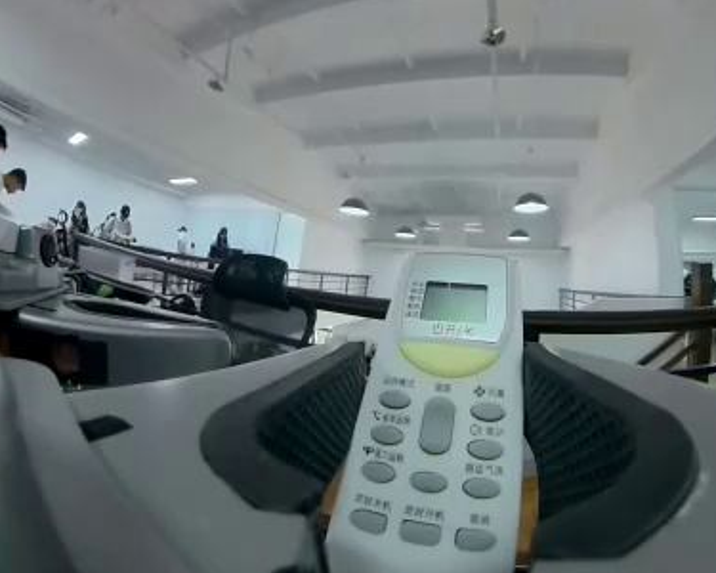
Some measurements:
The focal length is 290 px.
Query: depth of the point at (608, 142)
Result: 2794 millimeters
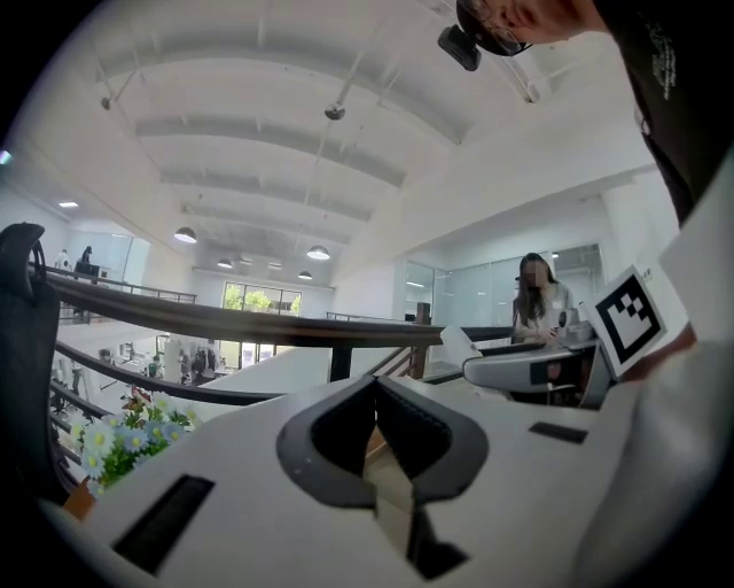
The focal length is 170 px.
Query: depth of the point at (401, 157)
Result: 2696 millimeters
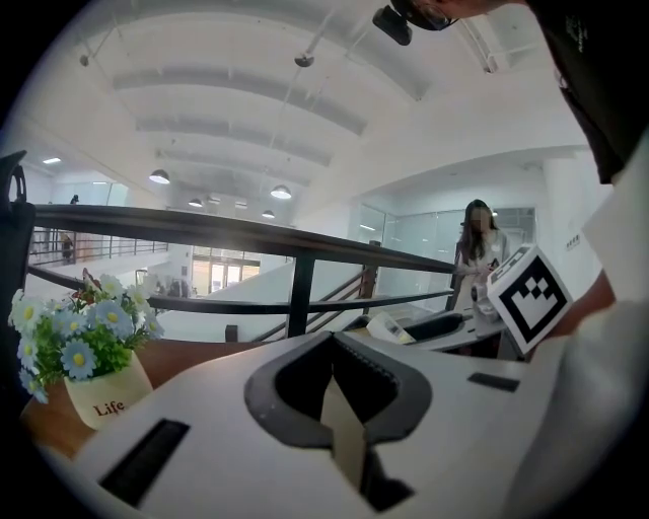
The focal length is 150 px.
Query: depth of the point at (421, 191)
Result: 3216 millimeters
